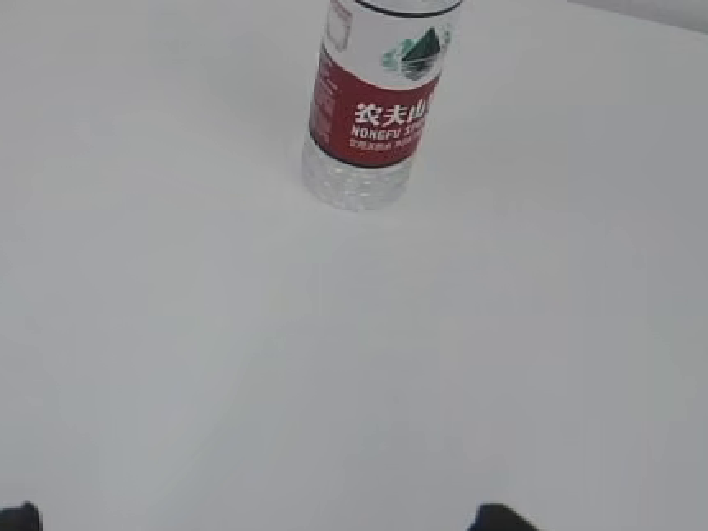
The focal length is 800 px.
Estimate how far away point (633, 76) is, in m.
0.55
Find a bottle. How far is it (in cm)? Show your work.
Position in the image: (378, 104)
Edge pixels: (312, 88), (428, 109)
Span in pixels = sqrt((428 - 312)**2 + (109 - 88)**2) = 118 px
Real span ~ 6.1 cm
Depth = focal length * real span / span in pixels = 800 * 6.1 / 118 = 41.4 cm
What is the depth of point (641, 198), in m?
0.49
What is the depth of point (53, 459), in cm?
36.1
